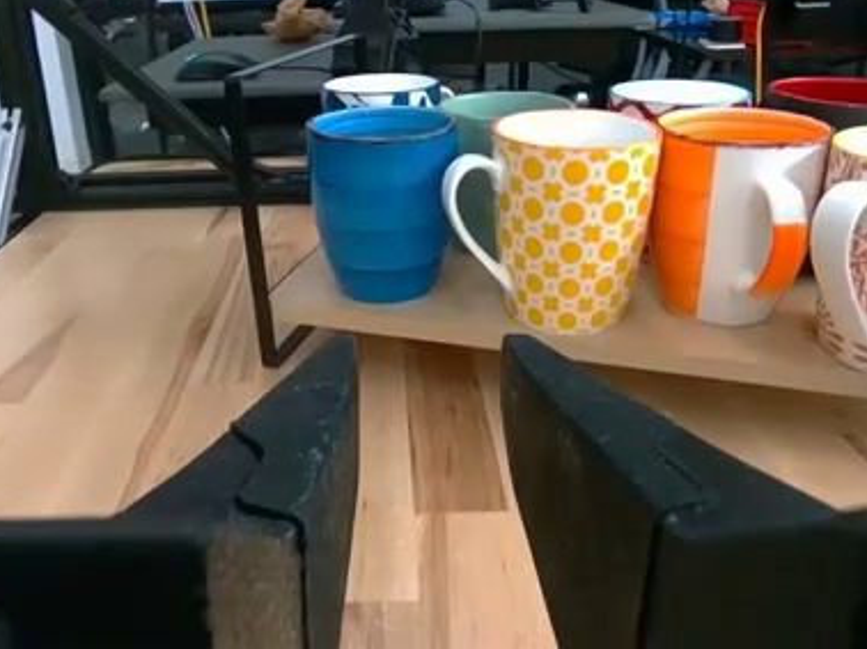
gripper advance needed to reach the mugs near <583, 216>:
0.247 meters
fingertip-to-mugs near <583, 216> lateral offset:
Right by 0.093 meters
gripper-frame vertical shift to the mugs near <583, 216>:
Down by 0.061 meters
